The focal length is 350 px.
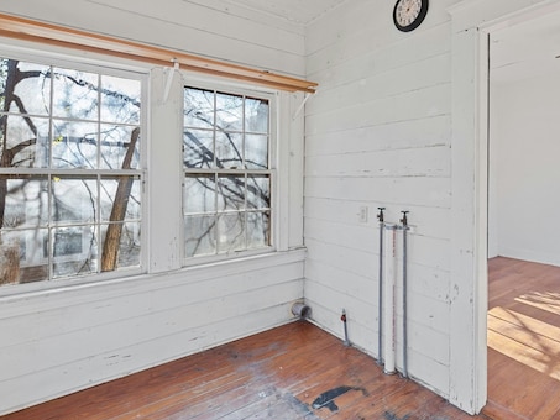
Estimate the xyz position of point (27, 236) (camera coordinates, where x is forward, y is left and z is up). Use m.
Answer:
(2.22, 1.47, -0.14)

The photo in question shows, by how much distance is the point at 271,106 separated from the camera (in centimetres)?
304

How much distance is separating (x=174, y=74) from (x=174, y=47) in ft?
0.68

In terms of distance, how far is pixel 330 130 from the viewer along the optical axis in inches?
114

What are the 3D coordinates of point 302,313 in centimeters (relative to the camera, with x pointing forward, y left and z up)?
(323, -21, -90)

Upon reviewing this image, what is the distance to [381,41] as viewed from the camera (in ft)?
7.80

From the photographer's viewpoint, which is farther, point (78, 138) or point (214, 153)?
point (214, 153)

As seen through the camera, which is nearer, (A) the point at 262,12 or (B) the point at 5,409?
(B) the point at 5,409

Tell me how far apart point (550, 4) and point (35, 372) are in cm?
339

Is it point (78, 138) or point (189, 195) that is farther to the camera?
point (189, 195)

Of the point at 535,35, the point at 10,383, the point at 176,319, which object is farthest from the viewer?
the point at 535,35

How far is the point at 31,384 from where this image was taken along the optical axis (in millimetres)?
2263

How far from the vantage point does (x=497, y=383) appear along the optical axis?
2275 millimetres

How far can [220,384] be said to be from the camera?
241 centimetres

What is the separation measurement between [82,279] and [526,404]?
279 centimetres

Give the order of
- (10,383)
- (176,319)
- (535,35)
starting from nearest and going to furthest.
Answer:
(10,383) → (176,319) → (535,35)

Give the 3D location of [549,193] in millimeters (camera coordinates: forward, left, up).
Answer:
(5009, -4062, 256)

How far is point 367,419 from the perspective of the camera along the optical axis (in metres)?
2.02

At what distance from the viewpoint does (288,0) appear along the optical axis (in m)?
2.65

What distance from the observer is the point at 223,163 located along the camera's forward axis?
2862 millimetres

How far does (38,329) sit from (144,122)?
1.39 meters

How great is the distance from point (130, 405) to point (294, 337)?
124 cm

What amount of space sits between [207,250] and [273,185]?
78 cm
